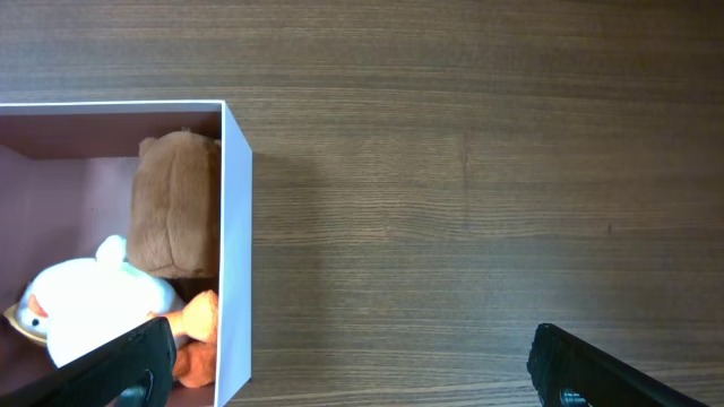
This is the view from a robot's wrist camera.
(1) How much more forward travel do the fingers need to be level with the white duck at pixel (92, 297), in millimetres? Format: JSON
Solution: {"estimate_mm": 115}
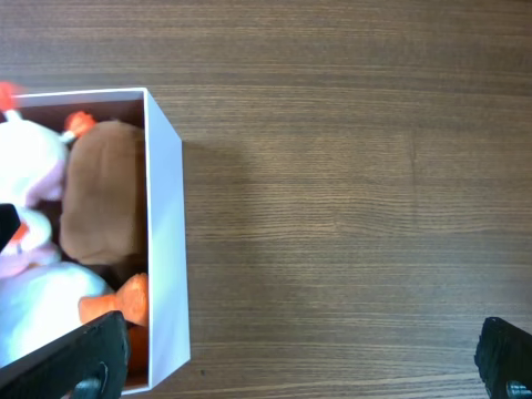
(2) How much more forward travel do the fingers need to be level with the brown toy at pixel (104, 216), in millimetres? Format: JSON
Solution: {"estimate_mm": 133}
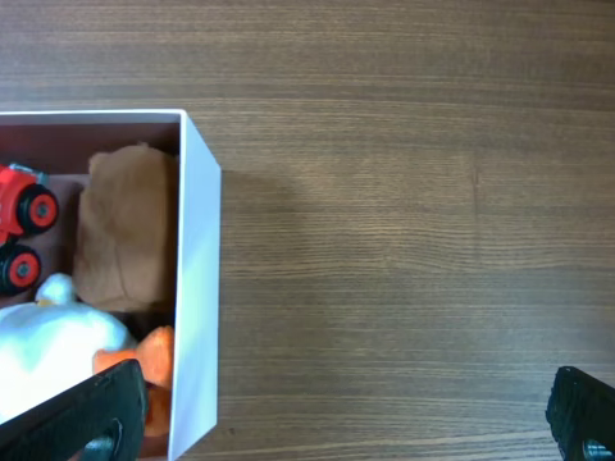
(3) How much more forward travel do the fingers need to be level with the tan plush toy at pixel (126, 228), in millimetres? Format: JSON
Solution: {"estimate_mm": 140}
